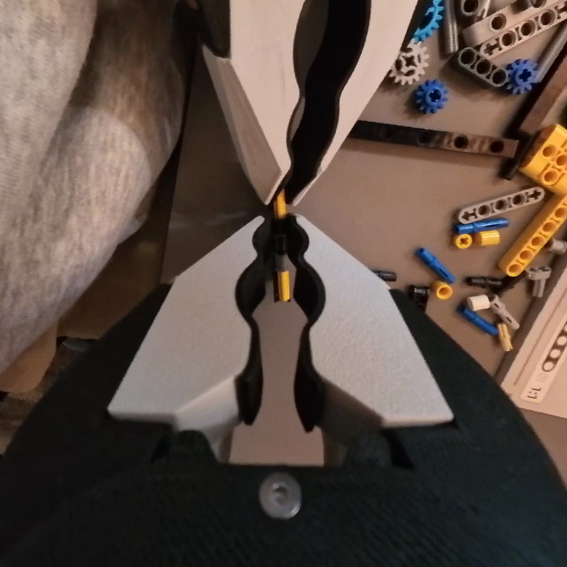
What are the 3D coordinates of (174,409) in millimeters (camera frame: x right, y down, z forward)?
(-20, 22, 67)

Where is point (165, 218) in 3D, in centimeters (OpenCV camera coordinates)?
(-6.2, -3.5, 18.4)

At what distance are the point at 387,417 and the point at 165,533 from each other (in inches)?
1.52

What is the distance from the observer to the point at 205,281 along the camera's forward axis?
96mm

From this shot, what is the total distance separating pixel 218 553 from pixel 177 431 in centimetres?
2.2

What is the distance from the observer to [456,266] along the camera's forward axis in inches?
7.18

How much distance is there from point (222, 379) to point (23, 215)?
0.086m

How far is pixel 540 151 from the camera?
153mm

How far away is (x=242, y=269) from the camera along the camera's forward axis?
0.100m

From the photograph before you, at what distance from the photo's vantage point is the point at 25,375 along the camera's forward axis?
218mm

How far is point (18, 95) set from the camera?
0.227 feet

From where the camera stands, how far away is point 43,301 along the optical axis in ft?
0.382

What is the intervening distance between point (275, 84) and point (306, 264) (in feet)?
0.168

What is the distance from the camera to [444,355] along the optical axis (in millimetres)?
77

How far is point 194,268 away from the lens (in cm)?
10.1

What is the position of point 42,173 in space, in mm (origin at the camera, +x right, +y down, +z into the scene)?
(-76, -35, 109)
